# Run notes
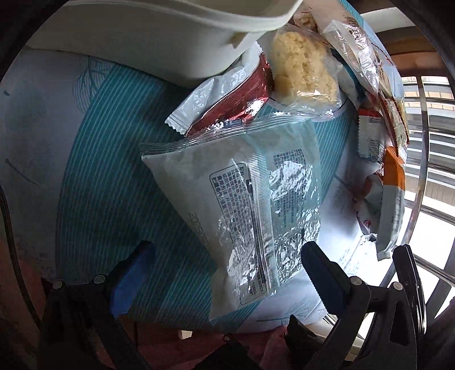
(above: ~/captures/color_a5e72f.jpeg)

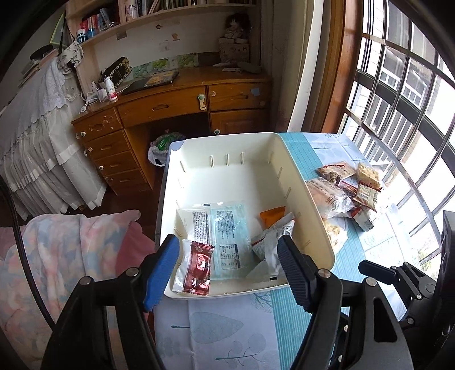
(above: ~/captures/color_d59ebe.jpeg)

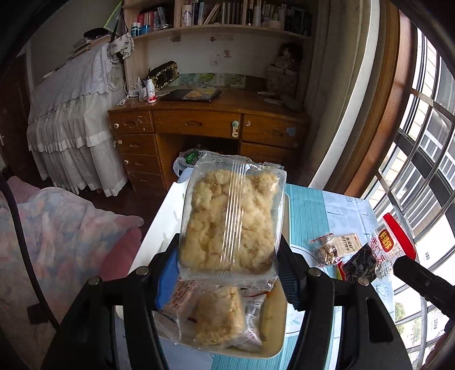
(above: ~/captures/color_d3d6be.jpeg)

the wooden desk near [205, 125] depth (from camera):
84.7 centimeters
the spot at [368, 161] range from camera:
52.1 centimeters
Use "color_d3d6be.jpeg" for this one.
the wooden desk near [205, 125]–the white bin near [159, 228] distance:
67.5 centimeters
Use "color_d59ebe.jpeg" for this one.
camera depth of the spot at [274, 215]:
32.7 centimeters
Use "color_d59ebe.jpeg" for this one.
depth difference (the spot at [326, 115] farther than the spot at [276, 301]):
39.8 centimeters
